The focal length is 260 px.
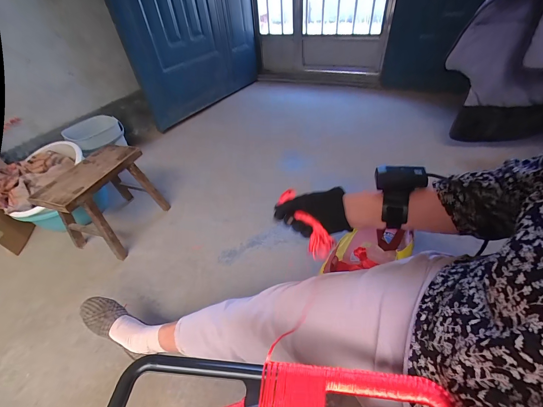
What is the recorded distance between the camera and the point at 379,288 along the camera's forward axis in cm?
36.3

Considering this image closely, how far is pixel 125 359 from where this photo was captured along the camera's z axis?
76.3 centimetres

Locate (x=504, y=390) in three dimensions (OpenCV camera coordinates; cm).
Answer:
(17.1, 13.7, 18.8)

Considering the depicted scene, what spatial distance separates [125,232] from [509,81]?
5.734 ft

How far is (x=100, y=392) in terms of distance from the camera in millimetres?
700

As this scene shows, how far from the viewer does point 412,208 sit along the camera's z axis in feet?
1.317

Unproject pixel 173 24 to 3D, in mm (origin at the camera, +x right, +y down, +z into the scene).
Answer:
(-606, -1102, 1583)

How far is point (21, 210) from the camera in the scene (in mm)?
1000

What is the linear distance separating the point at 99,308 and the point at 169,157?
99.8 centimetres

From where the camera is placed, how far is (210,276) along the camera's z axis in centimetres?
92.0

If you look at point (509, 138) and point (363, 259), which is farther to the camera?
point (509, 138)

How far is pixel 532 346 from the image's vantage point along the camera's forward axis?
166mm

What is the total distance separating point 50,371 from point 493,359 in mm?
1035

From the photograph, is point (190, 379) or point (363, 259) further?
point (363, 259)

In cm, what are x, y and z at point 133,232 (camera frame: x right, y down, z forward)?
(-59.6, 12.5, 110.9)

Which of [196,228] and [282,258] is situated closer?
[282,258]

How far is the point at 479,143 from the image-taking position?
1188 mm

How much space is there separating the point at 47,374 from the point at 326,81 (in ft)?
6.620

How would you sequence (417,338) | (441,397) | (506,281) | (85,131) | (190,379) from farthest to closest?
(85,131) > (190,379) > (417,338) > (441,397) > (506,281)

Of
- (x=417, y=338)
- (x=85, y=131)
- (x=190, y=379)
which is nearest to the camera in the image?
(x=417, y=338)

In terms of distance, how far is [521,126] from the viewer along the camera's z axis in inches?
44.56

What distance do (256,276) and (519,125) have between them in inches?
51.92

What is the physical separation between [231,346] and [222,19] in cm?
216.1
